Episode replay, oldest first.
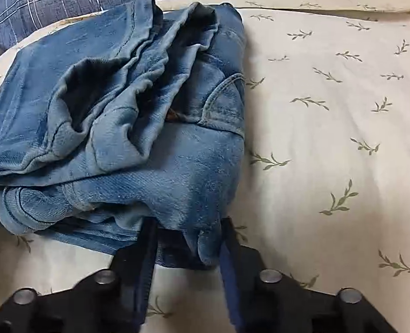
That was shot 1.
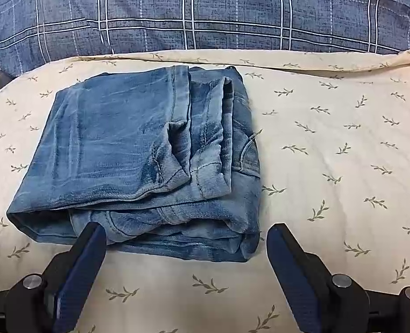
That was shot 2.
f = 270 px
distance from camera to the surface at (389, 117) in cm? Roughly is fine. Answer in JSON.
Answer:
{"value_cm": 29}
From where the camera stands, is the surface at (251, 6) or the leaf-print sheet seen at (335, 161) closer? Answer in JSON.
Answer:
{"value": "leaf-print sheet seen at (335, 161)"}
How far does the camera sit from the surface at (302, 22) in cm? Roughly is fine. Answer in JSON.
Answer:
{"value_cm": 34}
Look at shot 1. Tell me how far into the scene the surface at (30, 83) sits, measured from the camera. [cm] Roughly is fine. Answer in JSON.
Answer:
{"value_cm": 16}
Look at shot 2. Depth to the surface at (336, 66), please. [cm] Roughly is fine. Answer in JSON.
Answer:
{"value_cm": 34}
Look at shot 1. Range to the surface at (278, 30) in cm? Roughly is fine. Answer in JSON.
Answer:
{"value_cm": 24}
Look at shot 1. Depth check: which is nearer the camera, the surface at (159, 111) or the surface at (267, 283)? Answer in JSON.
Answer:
{"value": "surface at (267, 283)"}
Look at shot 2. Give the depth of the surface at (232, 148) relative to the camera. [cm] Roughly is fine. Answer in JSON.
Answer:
{"value_cm": 21}
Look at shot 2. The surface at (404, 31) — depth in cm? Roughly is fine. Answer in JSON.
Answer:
{"value_cm": 31}
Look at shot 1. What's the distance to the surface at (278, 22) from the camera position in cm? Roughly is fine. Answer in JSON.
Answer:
{"value_cm": 24}
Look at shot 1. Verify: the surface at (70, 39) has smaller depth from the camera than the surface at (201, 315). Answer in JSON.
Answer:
{"value": false}
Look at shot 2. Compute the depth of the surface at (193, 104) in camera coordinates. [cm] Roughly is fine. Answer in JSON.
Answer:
{"value_cm": 22}
